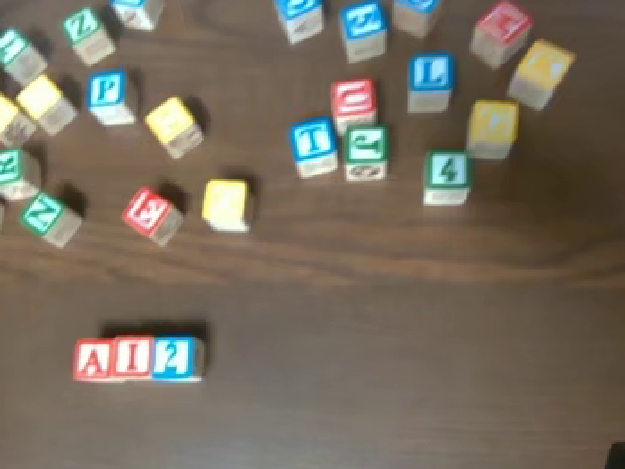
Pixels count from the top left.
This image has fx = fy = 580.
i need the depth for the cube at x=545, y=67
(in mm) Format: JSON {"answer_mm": 419}
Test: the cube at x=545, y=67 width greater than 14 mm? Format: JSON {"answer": true}
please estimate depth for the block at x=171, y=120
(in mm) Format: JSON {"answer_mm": 456}
